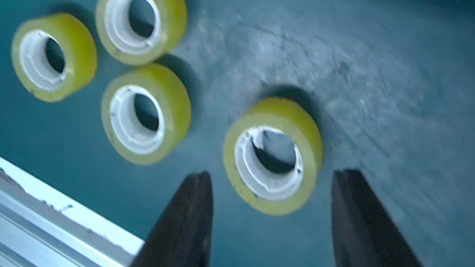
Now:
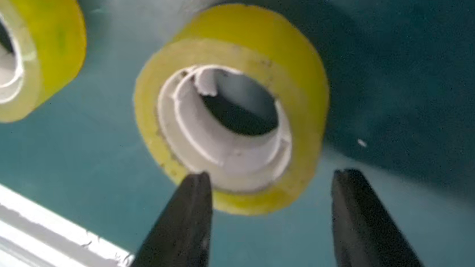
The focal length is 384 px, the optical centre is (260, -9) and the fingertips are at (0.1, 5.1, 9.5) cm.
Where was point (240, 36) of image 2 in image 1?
[277, 111]
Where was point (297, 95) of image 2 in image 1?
[305, 142]
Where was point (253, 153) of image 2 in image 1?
[282, 180]
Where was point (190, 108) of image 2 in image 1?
[250, 154]
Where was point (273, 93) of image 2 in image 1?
[293, 140]
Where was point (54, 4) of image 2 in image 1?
[179, 97]
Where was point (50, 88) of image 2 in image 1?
[173, 144]
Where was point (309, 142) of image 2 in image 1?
[312, 168]
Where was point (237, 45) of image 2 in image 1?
[276, 115]
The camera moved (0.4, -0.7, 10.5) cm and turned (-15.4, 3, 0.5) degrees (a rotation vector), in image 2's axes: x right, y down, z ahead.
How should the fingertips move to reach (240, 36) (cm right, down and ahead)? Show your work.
Same point in image 1: (277, 111)
Lens distortion: small, but non-square pixels can throw off triangulation
Depth by eye: about 8.7 cm
Right of the camera = (x - centre x) * depth / focal length = (240 - 260) * 8.7 / 384 = -0.5 cm
Down from the camera = (y - centre y) * depth / focal length = (36 - (-9)) * 8.7 / 384 = 1.0 cm
Offset = (right, down, depth) - fingertips = (-0.5, 1.0, 8.7) - (0.1, 5.1, 9.5) = (-0.6, -4.1, -0.8) cm
Is that point where the fingertips would close? no
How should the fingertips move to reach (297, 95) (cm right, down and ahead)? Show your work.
Same point in image 1: (305, 142)
Lens distortion: small, but non-square pixels can throw off triangulation
Depth by eye: about 8.4 cm
Right of the camera: about 0.8 cm
Down from the camera: about 2.1 cm
Offset = (right, down, depth) - fingertips = (0.8, 2.1, 8.4) - (0.1, 5.1, 9.5) = (0.7, -3.0, -1.1) cm
Is that point where the fingertips would close? no
